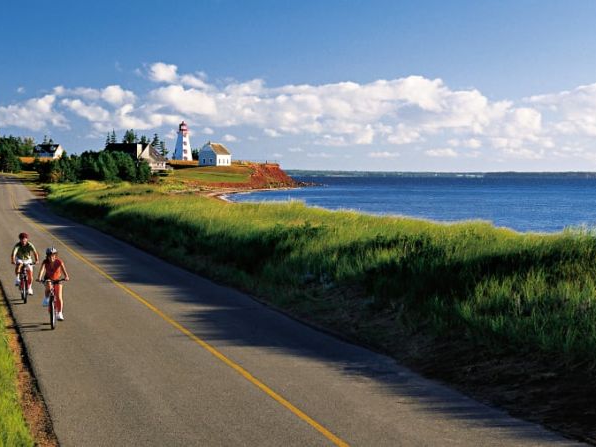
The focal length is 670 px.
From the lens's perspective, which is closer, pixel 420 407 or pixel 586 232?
pixel 420 407

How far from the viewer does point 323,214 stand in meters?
35.8

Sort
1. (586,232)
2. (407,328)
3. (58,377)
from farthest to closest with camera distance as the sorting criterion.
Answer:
(586,232)
(407,328)
(58,377)

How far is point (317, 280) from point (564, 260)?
757 centimetres

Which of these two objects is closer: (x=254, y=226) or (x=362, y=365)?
(x=362, y=365)

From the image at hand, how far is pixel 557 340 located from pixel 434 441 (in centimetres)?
404

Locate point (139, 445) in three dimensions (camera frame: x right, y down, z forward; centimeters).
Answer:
(-206, 289, 876)

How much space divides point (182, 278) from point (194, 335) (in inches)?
383

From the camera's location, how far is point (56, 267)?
16.9 m

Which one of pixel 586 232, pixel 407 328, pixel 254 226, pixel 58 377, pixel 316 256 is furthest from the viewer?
pixel 254 226

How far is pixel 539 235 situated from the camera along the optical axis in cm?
2038

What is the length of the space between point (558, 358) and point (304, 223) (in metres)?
19.9

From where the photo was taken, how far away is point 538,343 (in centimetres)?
1185

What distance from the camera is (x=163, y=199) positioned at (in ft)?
186

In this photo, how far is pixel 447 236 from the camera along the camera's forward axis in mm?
21443

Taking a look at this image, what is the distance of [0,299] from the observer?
67.0ft

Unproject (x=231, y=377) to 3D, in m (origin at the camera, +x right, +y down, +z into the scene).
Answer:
(-1.18, 2.74, 11.93)

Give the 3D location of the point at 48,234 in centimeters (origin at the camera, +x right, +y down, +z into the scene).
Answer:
(-1604, 71, 4357)

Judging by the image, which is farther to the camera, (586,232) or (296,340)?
(586,232)

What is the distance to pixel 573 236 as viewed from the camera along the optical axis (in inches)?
693

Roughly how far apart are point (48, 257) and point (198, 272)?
9649 mm

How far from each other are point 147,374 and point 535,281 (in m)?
8.28

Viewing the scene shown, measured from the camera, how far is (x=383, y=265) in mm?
18897
